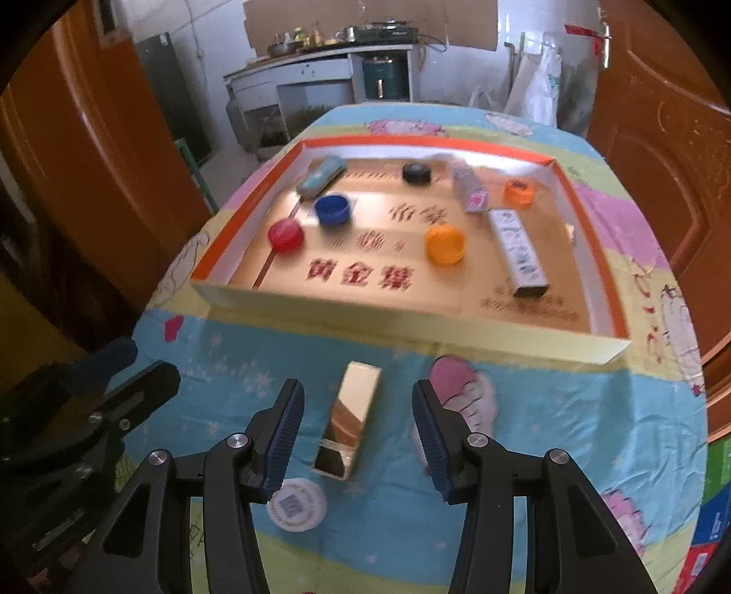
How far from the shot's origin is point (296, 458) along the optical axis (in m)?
0.137

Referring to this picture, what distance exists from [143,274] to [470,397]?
0.297m

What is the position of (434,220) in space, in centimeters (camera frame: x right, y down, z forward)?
(6.0, -7.5, 21.4)

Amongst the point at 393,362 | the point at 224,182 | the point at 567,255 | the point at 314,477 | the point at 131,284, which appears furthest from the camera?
the point at 224,182

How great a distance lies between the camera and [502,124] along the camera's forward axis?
0.359 m

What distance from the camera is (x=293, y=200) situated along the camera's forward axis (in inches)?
9.97

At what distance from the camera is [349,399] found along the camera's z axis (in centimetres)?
13.7

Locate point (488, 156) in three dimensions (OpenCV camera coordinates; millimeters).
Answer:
(140, -171, 250)

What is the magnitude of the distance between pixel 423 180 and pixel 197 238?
23.6 centimetres

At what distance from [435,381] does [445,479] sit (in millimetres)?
84

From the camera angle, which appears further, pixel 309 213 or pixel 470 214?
pixel 309 213

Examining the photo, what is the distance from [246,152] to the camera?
6.474ft

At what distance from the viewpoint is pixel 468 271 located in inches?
7.35

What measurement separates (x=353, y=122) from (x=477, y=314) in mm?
404

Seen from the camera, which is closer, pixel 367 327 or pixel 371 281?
pixel 367 327

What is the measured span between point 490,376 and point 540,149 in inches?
14.81

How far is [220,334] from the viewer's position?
18.6 centimetres

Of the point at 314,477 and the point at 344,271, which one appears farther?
the point at 344,271

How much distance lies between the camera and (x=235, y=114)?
160.0 cm

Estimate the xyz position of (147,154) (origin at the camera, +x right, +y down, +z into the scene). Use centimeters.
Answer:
(-20.0, -14.8, 17.6)

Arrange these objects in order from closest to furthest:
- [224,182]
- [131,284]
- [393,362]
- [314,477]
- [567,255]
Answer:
[314,477]
[393,362]
[567,255]
[131,284]
[224,182]

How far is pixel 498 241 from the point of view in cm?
18.9

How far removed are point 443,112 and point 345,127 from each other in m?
0.186
